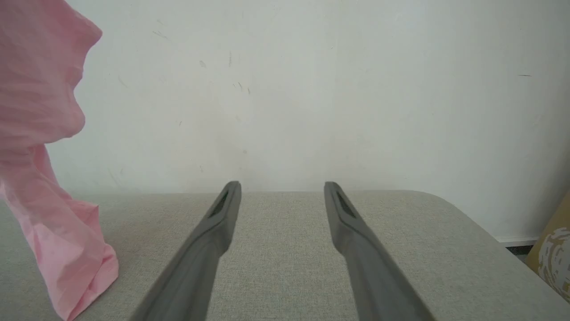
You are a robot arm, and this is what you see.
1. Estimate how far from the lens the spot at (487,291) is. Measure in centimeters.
Approx. 24.1 cm
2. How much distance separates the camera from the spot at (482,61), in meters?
Approx. 0.469 m
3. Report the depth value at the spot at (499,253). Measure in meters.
Approx. 0.302 m
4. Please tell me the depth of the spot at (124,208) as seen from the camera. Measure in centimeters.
Approx. 40.8 cm
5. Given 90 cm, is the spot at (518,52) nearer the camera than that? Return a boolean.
True
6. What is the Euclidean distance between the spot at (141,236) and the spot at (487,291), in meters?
Approx. 0.458 m
